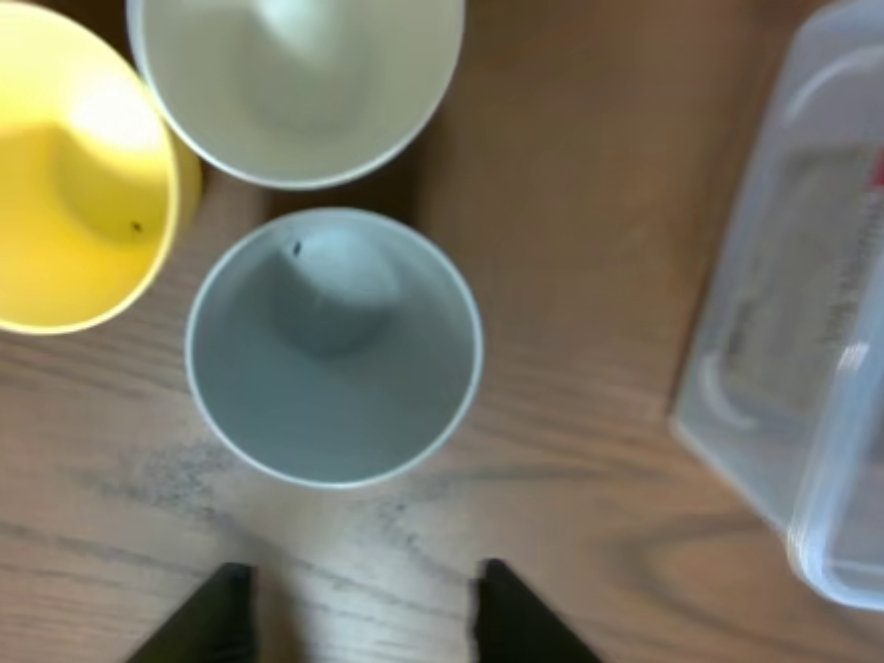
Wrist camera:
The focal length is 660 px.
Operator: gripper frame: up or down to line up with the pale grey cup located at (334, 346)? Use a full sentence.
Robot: For pointing at the pale grey cup located at (334, 346), the required vertical shift in the gripper frame is down.
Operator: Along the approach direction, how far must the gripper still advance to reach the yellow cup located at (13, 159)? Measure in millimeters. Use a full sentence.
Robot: Along where the gripper points, the separation between its tips and the yellow cup located at (13, 159) is 148 mm.
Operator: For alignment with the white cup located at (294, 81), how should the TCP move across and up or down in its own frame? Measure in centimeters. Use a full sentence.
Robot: Aligning the claw with the white cup located at (294, 81) in the tool frame takes 2 cm to the left and 6 cm up.
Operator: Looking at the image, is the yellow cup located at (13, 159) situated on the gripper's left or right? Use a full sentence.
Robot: Relative to the gripper, the yellow cup located at (13, 159) is on the left.
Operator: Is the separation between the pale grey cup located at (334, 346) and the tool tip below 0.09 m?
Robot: Nope.
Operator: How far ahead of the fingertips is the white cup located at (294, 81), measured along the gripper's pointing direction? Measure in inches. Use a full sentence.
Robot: The gripper's remaining advance to be level with the white cup located at (294, 81) is 7 in.
